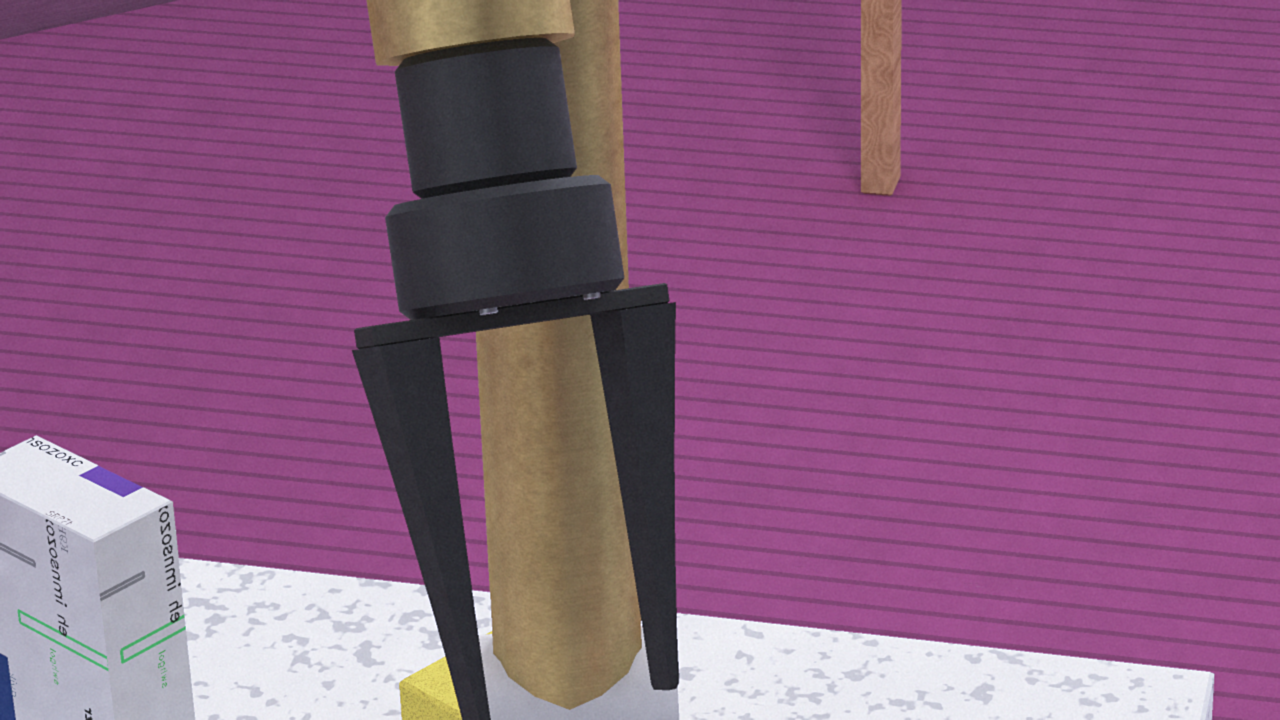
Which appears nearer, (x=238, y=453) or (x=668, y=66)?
(x=238, y=453)

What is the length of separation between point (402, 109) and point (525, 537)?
34.2 cm

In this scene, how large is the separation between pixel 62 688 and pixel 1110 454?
229.9cm

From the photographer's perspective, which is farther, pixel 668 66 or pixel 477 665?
pixel 668 66

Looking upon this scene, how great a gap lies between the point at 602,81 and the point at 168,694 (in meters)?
0.396

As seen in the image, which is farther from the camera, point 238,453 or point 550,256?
point 238,453

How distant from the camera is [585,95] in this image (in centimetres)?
125.4

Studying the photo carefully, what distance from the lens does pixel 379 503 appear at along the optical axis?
11.928 feet

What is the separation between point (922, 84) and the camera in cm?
455.3

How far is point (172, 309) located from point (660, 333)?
3.065m

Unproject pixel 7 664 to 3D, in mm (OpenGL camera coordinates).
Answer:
(-275, -133, -1531)

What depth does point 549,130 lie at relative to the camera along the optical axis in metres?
0.996

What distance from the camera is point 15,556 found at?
4.898ft

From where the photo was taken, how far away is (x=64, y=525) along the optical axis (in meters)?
1.458

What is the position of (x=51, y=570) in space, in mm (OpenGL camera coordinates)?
(-247, -88, -1477)

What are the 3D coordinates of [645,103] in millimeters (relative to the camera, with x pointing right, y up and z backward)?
(7, 330, -4524)

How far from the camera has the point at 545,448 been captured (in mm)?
1300

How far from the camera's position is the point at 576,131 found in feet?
4.122

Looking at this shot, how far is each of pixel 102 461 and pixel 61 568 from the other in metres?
2.284

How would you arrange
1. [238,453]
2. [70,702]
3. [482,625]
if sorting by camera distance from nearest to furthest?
1. [70,702]
2. [482,625]
3. [238,453]

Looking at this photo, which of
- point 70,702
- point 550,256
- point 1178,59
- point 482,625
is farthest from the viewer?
point 1178,59

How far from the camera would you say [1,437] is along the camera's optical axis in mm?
3784

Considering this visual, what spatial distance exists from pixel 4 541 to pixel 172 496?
217.8 cm
